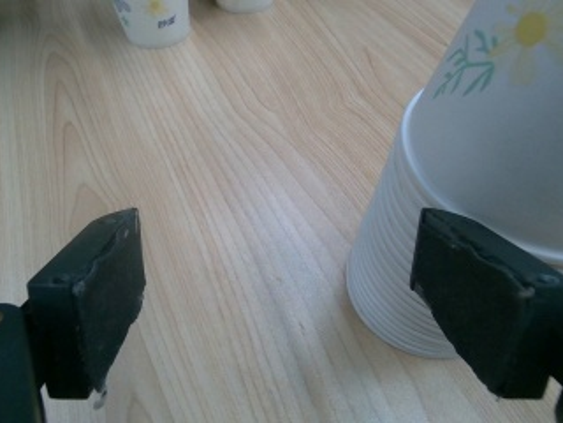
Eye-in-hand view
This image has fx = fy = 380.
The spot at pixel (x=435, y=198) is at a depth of 9.1cm.
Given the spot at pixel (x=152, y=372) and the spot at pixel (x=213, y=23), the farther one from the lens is the spot at pixel (x=213, y=23).
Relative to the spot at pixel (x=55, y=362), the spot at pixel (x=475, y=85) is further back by 2.9cm.
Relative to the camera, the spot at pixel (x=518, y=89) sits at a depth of 7.9cm.
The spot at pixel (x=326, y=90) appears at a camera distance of 27.2cm.
